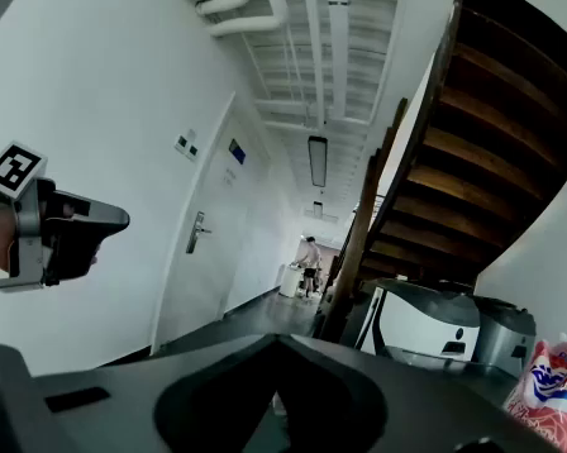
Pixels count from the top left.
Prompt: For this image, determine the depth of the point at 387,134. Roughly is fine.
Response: around 1.5 m

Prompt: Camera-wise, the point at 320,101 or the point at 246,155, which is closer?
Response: the point at 320,101

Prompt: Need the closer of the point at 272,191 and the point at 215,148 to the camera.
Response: the point at 215,148

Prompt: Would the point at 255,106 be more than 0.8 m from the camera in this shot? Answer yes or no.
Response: yes

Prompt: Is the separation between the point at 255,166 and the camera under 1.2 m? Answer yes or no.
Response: no

